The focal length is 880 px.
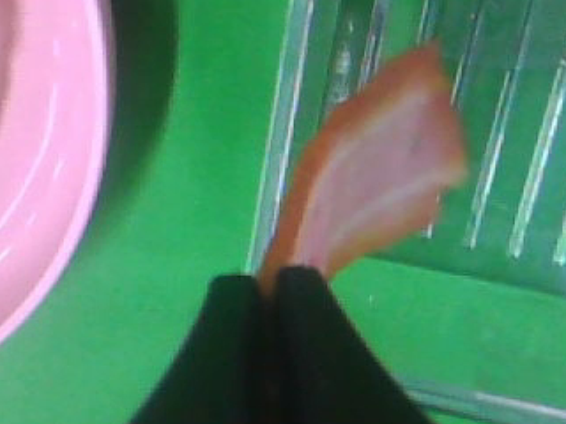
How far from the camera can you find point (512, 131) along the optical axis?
8.43 inches

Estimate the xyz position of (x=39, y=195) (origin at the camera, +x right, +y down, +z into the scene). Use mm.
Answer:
(-61, -4, 221)

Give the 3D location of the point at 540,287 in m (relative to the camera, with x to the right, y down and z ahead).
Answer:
(0.065, 0.019, 0.231)

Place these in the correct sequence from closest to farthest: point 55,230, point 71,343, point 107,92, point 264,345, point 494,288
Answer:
point 264,345 < point 107,92 < point 55,230 < point 494,288 < point 71,343

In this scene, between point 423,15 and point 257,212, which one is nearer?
point 423,15

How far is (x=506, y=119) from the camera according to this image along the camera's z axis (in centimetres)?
21.3

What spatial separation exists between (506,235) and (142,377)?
0.358ft

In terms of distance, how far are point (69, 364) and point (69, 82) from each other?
93 millimetres

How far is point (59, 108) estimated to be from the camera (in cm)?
21.0

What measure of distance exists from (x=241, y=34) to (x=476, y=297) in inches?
3.60

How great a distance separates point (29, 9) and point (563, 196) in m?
0.14

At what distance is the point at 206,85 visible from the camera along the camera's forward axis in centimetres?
21.9

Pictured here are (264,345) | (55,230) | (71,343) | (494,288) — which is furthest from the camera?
(71,343)

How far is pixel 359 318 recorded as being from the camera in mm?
242

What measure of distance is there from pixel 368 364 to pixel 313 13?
12.9 centimetres

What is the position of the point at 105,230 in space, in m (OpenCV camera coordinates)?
(-0.048, 0.005, 0.240)

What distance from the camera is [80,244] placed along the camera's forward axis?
24.2cm

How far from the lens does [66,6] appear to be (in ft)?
0.64

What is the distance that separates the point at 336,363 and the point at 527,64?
134 millimetres

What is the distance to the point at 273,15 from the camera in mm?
209

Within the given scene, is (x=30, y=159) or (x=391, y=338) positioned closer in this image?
(x=30, y=159)

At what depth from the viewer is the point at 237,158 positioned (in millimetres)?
226

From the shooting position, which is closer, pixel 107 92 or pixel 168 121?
pixel 107 92
